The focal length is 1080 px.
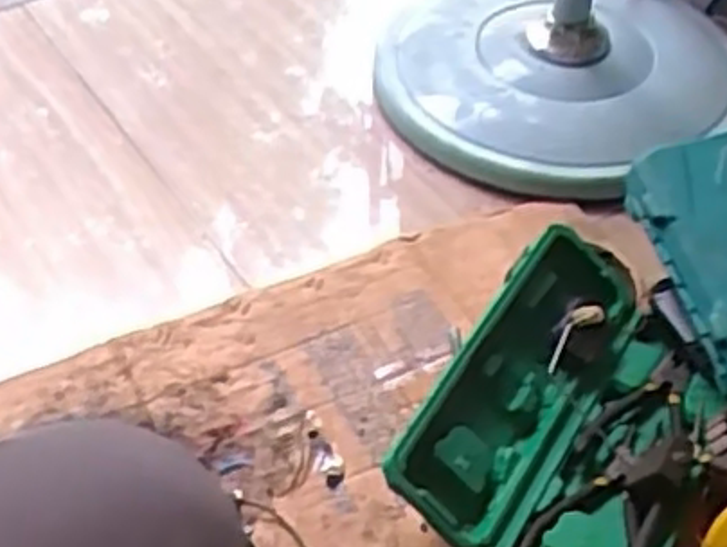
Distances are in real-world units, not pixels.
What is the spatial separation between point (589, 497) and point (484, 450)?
85 mm

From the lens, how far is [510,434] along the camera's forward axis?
815mm

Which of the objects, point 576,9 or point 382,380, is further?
point 576,9

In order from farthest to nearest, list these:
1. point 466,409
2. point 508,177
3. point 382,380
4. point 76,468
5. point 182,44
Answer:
1. point 182,44
2. point 508,177
3. point 382,380
4. point 466,409
5. point 76,468

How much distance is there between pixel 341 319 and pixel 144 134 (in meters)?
0.330

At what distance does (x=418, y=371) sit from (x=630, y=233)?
0.240 m

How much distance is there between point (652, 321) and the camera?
2.984 ft

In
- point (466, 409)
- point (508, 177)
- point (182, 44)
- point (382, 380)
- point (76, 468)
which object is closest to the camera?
point (76, 468)

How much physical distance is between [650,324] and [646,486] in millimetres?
169

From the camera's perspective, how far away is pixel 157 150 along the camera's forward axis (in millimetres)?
1088

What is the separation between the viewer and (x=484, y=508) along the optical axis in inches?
30.32

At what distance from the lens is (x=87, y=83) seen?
1184 millimetres

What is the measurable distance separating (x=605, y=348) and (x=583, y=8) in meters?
0.399

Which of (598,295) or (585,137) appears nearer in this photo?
(598,295)

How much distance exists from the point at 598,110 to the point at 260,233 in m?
0.369

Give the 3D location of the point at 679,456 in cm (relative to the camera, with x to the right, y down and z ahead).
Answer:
(22.3, 12.9, 77.2)

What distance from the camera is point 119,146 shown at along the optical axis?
108.8 centimetres

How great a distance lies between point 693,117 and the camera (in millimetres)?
1100

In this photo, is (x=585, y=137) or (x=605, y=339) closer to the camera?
(x=605, y=339)

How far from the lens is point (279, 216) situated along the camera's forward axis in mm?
1090

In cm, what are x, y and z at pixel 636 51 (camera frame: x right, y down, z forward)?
(28.7, -23.4, 115.8)

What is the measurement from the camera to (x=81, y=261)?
3.236 ft

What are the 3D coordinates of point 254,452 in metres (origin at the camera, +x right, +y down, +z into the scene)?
(-0.085, 0.140, 0.840)
